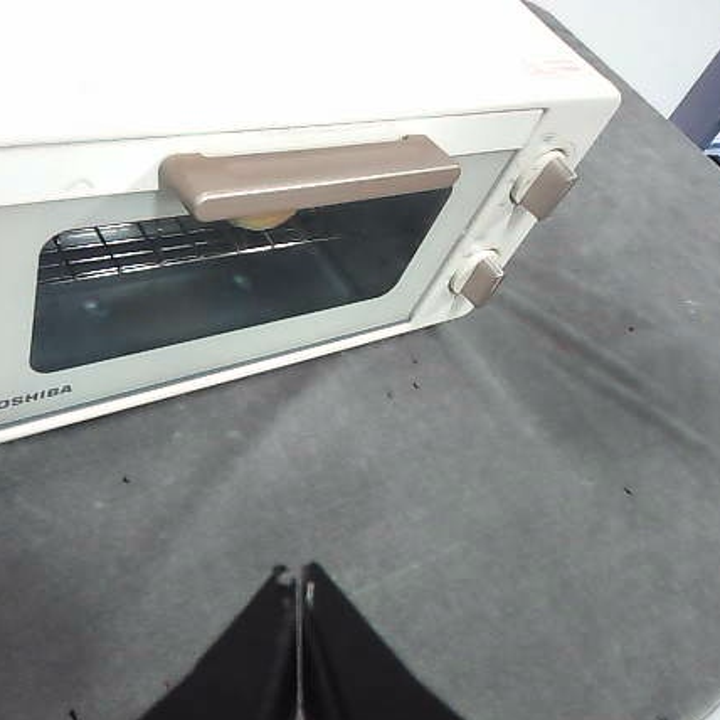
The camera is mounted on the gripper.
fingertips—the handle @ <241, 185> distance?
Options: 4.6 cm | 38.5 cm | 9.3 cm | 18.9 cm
18.9 cm
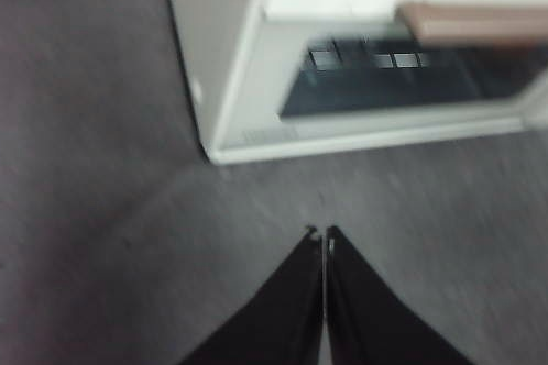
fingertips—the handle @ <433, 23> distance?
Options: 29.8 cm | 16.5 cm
16.5 cm
